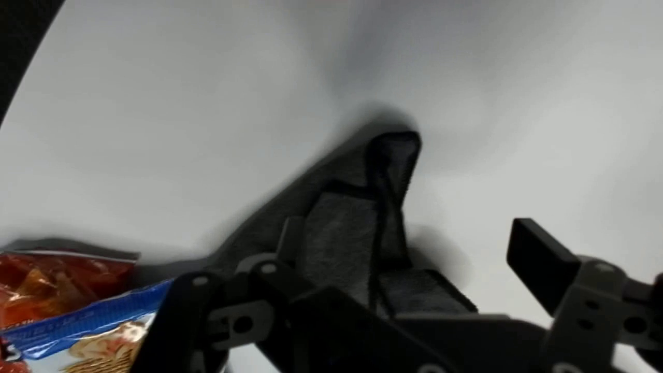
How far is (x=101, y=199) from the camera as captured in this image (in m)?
0.28

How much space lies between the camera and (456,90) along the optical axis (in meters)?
0.24

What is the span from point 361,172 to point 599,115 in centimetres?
15.3

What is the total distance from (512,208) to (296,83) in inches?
6.80

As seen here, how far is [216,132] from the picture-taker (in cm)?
25.8

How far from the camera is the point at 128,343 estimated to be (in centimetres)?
25.8

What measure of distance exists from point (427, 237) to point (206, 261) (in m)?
0.17

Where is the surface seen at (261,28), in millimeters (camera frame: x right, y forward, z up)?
(-44, 231, 97)

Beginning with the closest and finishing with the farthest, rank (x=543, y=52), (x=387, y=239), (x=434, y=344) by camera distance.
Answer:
1. (x=434, y=344)
2. (x=543, y=52)
3. (x=387, y=239)

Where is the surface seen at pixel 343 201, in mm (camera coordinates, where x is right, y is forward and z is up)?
(7, 258, -9)

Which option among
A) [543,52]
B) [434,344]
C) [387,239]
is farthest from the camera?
[387,239]

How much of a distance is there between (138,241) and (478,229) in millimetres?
259

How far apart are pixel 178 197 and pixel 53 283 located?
105mm

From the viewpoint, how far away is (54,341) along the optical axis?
9.53 inches

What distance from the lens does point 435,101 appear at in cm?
24.2

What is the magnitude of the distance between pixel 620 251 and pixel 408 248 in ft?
0.50

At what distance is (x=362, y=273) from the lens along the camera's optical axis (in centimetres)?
26.2

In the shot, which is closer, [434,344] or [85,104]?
[434,344]

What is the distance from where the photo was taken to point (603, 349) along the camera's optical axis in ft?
0.25

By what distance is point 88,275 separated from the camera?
0.28 meters

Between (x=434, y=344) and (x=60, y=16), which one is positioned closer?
(x=434, y=344)

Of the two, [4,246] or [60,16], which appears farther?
[4,246]

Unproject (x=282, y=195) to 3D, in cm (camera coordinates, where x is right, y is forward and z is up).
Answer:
(-3.7, 27.5, -0.5)
